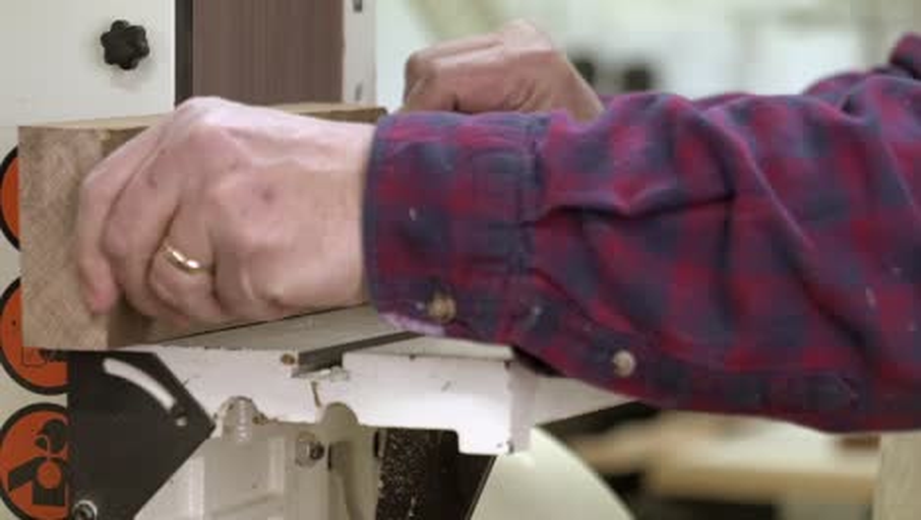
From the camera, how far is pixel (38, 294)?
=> 0.967 m
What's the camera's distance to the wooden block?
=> 0.961 m
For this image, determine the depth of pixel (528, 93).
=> 1.164 m
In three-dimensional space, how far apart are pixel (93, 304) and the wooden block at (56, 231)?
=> 0.038 m
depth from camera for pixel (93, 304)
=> 0.946 m
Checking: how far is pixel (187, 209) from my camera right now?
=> 0.902 m
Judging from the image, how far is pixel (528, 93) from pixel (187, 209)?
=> 0.303 m
